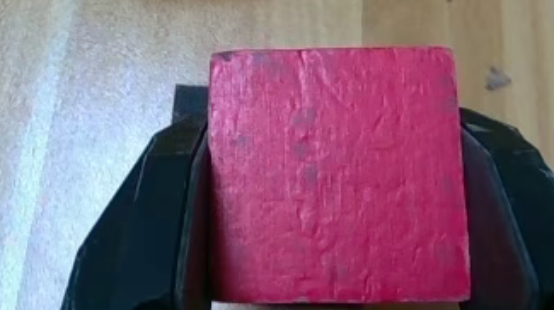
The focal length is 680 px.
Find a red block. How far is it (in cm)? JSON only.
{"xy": [334, 172], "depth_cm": 10.6}
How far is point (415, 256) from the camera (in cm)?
10.2
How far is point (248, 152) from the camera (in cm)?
10.8
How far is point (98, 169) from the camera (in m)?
0.168
